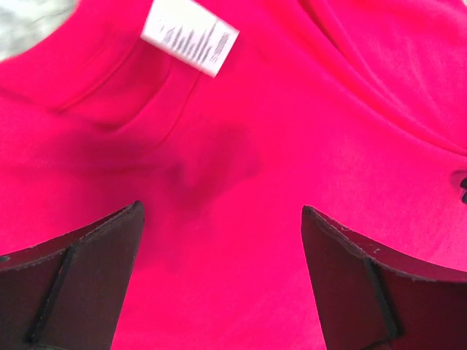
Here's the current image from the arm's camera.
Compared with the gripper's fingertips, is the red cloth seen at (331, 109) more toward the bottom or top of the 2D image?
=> top
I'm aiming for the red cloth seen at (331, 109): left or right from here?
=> right
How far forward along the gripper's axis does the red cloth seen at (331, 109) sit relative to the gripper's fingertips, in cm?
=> 10.6
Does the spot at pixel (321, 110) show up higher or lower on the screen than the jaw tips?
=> higher
